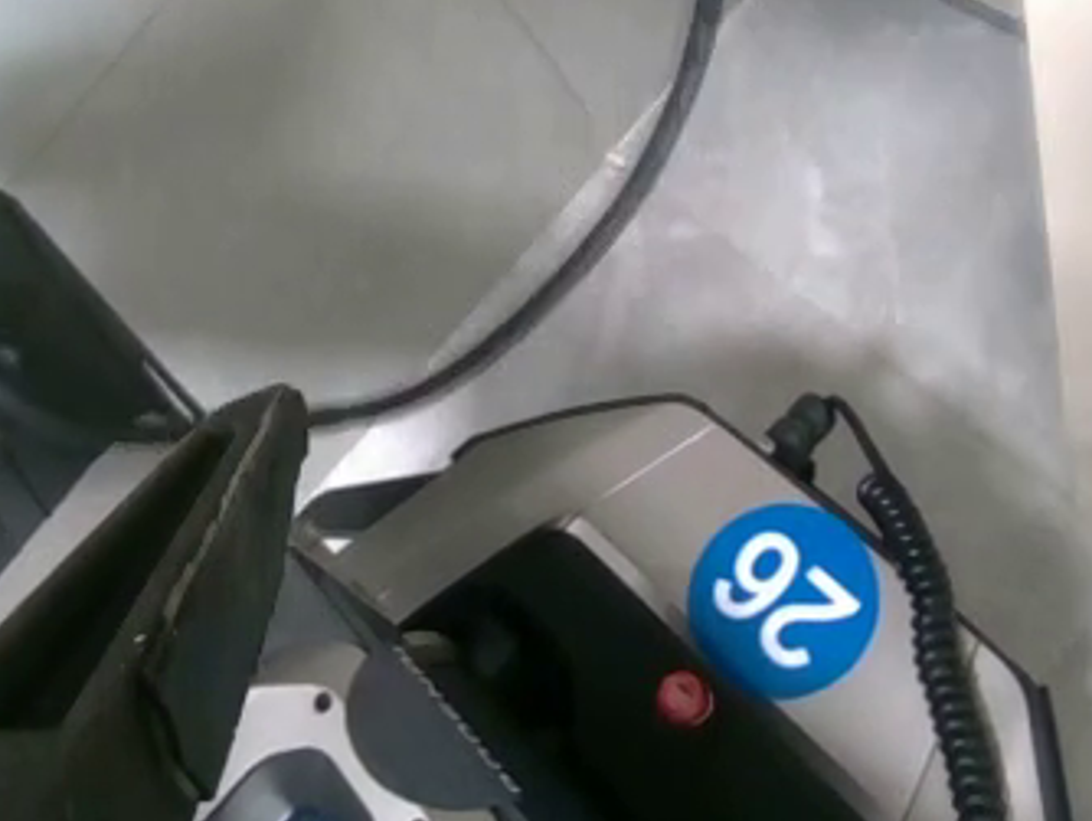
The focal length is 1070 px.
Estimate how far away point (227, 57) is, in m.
0.69
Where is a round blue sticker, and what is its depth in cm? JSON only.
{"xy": [786, 574], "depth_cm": 53.3}
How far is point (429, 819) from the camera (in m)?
0.34
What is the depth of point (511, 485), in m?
0.62
